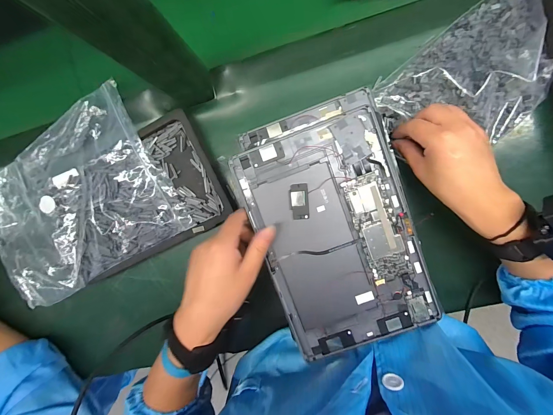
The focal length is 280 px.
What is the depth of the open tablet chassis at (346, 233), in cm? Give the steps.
Edges: (299, 129), (367, 342)
Physical size ~ 25.4 cm
Size in pixels = sqrt((367 - 299)**2 + (342 - 129)**2) = 224 px
Distance from the camera = focal length * physical size / size in pixels = 280 * 25.4 / 224 = 31.8 cm
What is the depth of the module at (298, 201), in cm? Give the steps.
Edges: (298, 183), (300, 219)
Physical size ~ 4.1 cm
Size in pixels = sqrt((300 - 298)**2 + (219 - 183)**2) = 36 px
Distance from the camera = focal length * physical size / size in pixels = 280 * 4.1 / 36 = 31.9 cm
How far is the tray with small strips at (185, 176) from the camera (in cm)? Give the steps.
Edges: (88, 283), (229, 214)
Physical size ~ 21.2 cm
Size in pixels = sqrt((229 - 88)**2 + (283 - 214)**2) = 157 px
Distance from the camera = focal length * physical size / size in pixels = 280 * 21.2 / 157 = 37.8 cm
